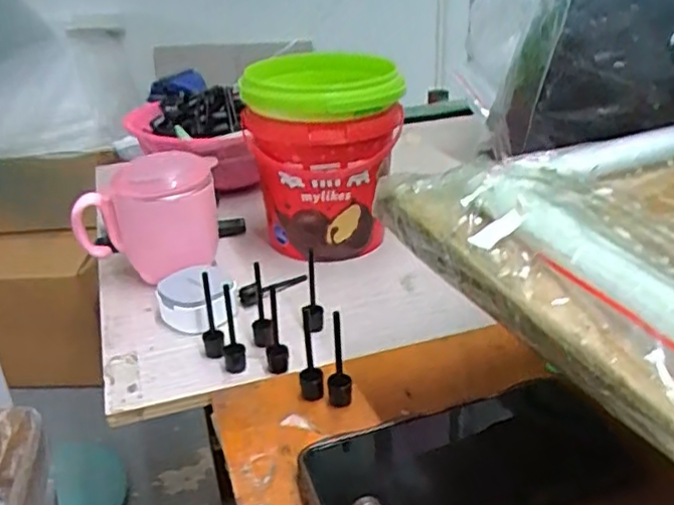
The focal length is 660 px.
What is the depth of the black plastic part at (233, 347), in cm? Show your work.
Edges: (228, 283), (232, 373)
True span ≈ 5.9 cm
Apparent span = √((232 − 228)² + (373 − 283)²) = 90 px
Depth = focal length × true span ÷ apparent span = 660 × 5.9 ÷ 90 = 43.3 cm
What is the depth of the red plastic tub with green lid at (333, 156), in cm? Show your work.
Edges: (322, 52), (322, 261)
True span ≈ 18.5 cm
Apparent span = 261 − 52 = 209 px
Depth = focal length × true span ÷ apparent span = 660 × 18.5 ÷ 209 = 58.4 cm
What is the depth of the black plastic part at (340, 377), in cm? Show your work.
Edges: (338, 311), (337, 407)
True span ≈ 5.7 cm
Apparent span = √((338 − 337)² + (407 − 311)²) = 96 px
Depth = focal length × true span ÷ apparent span = 660 × 5.7 ÷ 96 = 39.2 cm
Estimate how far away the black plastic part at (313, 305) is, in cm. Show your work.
Edges: (308, 250), (320, 331)
True span ≈ 5.8 cm
Apparent span = √((320 − 308)² + (331 − 250)²) = 82 px
Depth = focal length × true span ÷ apparent span = 660 × 5.8 ÷ 82 = 46.7 cm
